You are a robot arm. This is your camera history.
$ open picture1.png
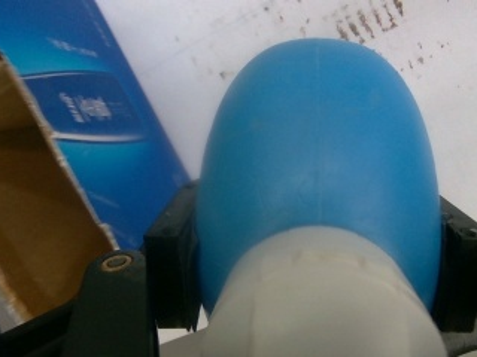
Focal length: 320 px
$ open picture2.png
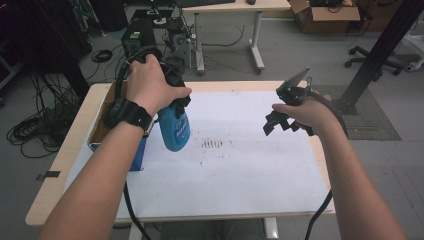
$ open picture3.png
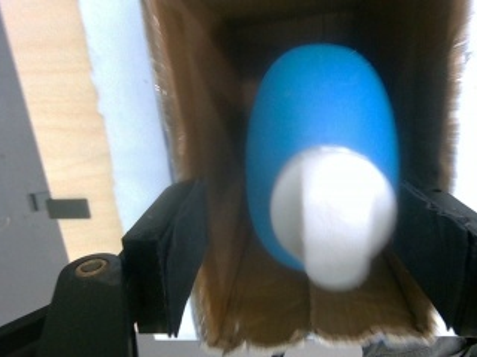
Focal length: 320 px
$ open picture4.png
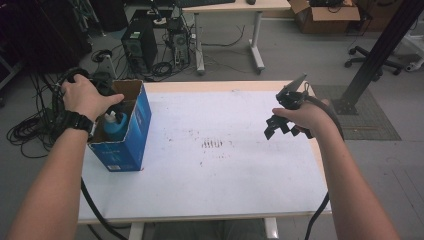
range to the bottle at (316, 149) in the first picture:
7.1 centimeters
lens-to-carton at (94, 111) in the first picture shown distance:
25.2 centimeters
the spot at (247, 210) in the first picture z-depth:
7.3 centimeters
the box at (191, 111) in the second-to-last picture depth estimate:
13.3 centimeters
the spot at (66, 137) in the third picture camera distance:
32.6 centimeters
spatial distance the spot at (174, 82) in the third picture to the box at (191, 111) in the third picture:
1.7 centimeters
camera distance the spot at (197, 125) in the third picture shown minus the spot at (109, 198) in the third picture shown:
-19.7 centimeters
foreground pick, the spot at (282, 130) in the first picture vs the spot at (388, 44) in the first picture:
the spot at (282, 130) in the first picture
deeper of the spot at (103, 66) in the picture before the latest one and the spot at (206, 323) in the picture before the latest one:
the spot at (103, 66) in the picture before the latest one
